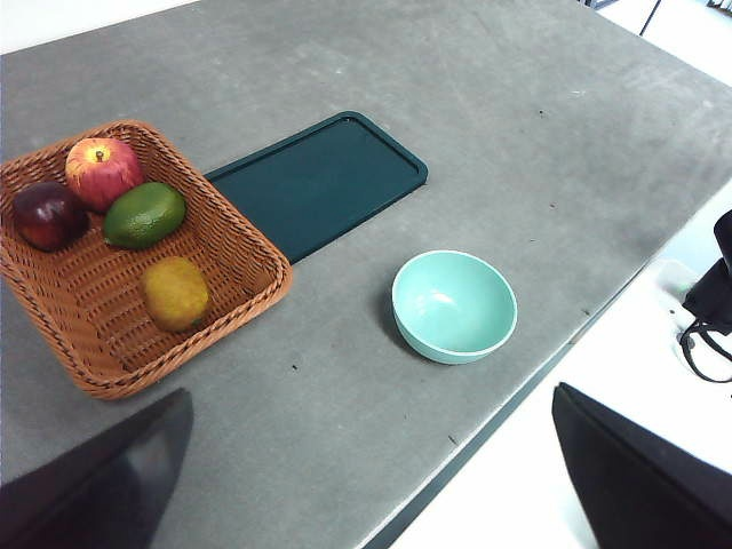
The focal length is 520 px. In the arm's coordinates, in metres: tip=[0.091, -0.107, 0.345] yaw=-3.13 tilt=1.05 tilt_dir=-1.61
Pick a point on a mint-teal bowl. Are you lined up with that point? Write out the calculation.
Mint-teal bowl: pixel (455, 311)
Where the gripper would land if lowered vertically: below the image
Gap right in the image ≈ 0.112 m
Gap up in the image ≈ 0.264 m
Image right, in the arm's axes = (cos(yaw), sin(yaw)) = (cos(-3.13), sin(-3.13)) = (-1.000, -0.012)
Image up, in the arm's axes = (-sin(yaw), cos(yaw)) = (0.012, -1.000)
Move = gap right × image right + gap up × image up = 0.112 × (-1.000, -0.012) + 0.264 × (0.012, -1.000) = (-0.109, -0.265) m
New position = tip + move = (0.091, -0.107) + (-0.109, -0.265) = (-0.018, -0.372) m
Length of the move = √((-0.109)² + (-0.265)²) = 0.287 m
Lined up (within 0.02 m)? 0.287 ≥ 0.02, so no
